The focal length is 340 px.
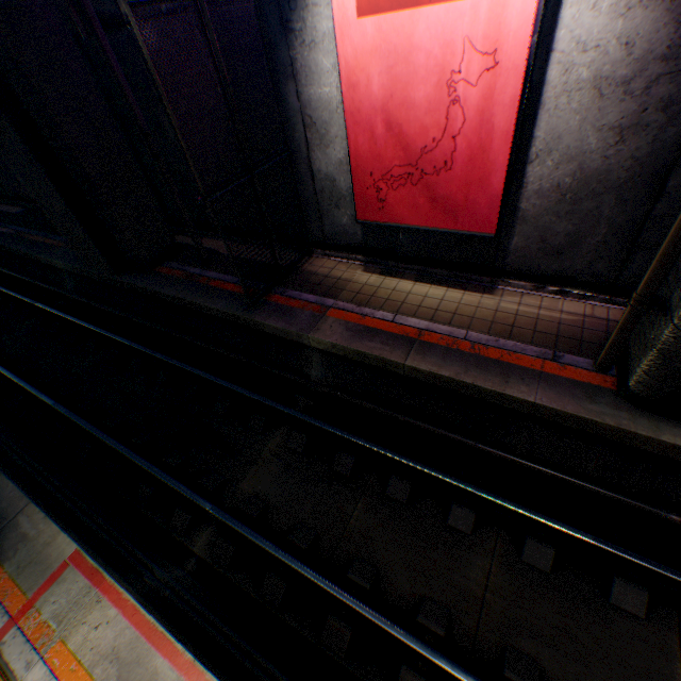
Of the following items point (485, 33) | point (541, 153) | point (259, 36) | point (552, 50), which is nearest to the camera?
point (485, 33)

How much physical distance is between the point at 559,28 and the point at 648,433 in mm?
5296

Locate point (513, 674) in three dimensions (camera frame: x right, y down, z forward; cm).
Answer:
(193, 372, 380)

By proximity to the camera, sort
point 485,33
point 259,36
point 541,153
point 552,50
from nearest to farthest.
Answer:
1. point 485,33
2. point 552,50
3. point 541,153
4. point 259,36

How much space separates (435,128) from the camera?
5.11m

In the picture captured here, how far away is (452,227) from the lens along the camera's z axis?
601 cm

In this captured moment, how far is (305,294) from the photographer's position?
7.67 meters

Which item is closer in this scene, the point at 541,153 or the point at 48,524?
the point at 48,524

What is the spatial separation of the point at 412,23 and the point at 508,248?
12.6ft

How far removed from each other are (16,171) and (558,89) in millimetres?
11461

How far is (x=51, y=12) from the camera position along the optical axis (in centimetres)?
658

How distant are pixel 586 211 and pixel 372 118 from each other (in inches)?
147

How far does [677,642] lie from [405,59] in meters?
7.98

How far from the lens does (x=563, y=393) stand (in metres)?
5.00

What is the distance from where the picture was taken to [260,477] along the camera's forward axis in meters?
6.05

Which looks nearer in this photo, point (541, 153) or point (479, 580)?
point (479, 580)

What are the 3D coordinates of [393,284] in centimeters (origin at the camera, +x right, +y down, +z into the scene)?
(115, -122, 746)

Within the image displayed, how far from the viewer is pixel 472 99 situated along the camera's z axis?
466cm

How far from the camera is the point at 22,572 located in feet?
14.1

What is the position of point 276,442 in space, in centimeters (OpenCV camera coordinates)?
(-123, 194, 650)

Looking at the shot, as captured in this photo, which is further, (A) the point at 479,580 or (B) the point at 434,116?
(B) the point at 434,116

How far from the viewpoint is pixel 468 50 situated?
4.35 meters

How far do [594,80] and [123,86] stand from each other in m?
7.91
